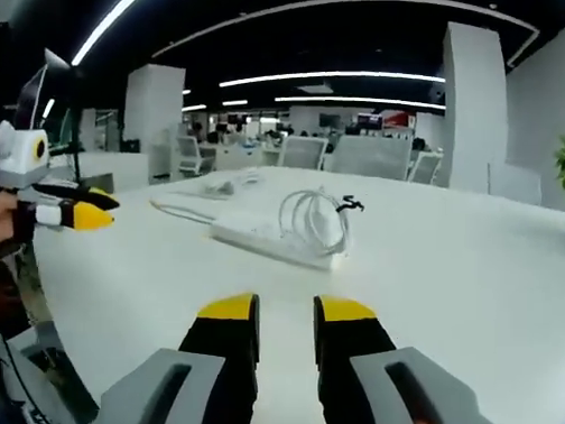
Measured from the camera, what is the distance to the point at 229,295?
0.738ft

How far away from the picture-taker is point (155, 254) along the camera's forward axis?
0.943 feet

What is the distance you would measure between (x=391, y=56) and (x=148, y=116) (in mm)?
4415

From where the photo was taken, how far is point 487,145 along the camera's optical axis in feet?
5.851

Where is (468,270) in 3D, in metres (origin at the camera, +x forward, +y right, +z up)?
(0.253, 0.261, -0.090)

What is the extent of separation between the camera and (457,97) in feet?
5.967

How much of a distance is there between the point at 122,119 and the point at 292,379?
546.4 cm

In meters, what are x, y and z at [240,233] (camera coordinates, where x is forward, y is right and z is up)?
(0.321, -0.058, -0.030)

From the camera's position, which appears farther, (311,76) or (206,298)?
(311,76)

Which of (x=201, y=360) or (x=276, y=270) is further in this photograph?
(x=276, y=270)

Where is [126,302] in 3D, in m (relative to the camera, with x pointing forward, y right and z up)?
(0.186, -0.155, -0.093)

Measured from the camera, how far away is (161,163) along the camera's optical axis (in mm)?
3909

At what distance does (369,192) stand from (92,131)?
551.5 centimetres

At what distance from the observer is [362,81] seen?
3888mm

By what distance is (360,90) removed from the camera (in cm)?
400.4

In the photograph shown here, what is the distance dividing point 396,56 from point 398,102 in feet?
3.338

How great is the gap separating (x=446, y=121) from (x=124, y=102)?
5680 mm

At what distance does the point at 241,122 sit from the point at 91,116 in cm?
344.9

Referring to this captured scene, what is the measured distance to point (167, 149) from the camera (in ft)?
12.817

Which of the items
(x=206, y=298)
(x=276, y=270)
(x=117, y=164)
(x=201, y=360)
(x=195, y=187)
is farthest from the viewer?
(x=117, y=164)

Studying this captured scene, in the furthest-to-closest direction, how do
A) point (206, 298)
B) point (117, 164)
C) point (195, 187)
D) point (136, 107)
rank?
point (136, 107) → point (117, 164) → point (195, 187) → point (206, 298)

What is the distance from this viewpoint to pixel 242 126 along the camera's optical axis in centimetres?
442.7

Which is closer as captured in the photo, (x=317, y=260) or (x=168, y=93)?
(x=317, y=260)
